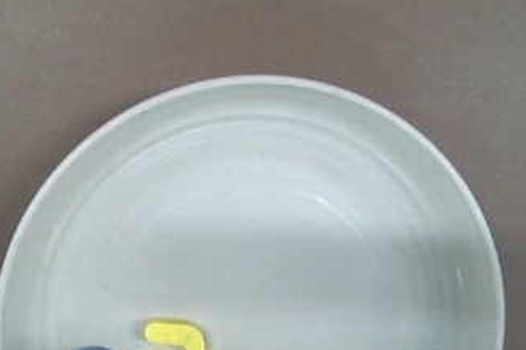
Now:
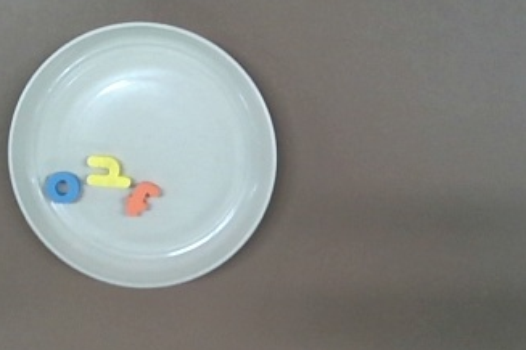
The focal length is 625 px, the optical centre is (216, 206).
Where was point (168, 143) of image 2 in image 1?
[294, 298]
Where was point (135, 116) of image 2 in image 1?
[238, 248]
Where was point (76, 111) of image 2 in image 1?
[126, 237]
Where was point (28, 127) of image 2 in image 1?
[33, 269]
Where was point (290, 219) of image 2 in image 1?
out of view
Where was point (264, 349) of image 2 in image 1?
out of view
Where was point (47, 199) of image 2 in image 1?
out of view
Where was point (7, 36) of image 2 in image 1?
out of view
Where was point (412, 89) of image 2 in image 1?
out of view
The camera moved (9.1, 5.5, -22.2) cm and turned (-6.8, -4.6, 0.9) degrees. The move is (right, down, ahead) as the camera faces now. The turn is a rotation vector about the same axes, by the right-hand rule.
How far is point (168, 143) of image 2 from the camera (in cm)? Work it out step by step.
In image 1: (294, 298)
Lens distortion: small
With the camera's turn undone = (294, 298) rotated by (6.8, 4.6, -0.9) degrees = (345, 222)
Shift in x = 345 - 168 = 177 px
Pixels from centre = 345 - 216 = 129 px
Depth = (focal length × move right - pixels from centre × move ahead) / shift = (625 × 9.1 - 129 × (-22.2)) / 177 = (5687.5 - (-2863.8)) / 177 = 8551.3 / 177 = 48.3 cm
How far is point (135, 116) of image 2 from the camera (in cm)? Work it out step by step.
In image 1: (238, 248)
Lens distortion: small
With the camera's turn undone = (238, 248) rotated by (6.8, 4.6, -0.9) degrees = (289, 173)
Shift in x = 289 - 135 = 154 px
Pixels from centre = 289 - 216 = 73 px
Depth = (focal length × move right - pixels from centre × move ahead) / shift = (625 × 9.1 - 73 × (-22.2)) / 154 = (5687.5 - (-1620.6)) / 154 = 7308.1 / 154 = 47.5 cm
